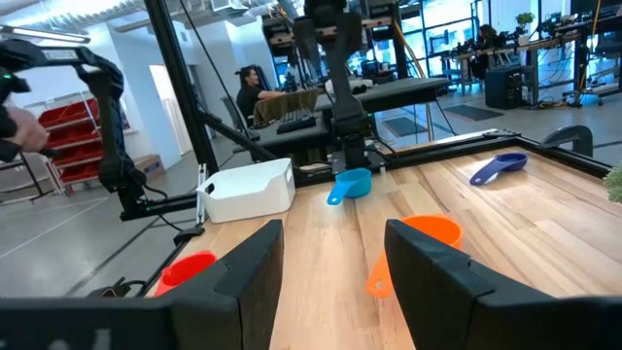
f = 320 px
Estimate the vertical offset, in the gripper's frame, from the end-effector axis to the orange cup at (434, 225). 14 centimeters down.
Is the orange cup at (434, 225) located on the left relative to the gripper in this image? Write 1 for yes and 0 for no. 0
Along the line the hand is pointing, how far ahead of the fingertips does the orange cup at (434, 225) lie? About 25 centimeters.
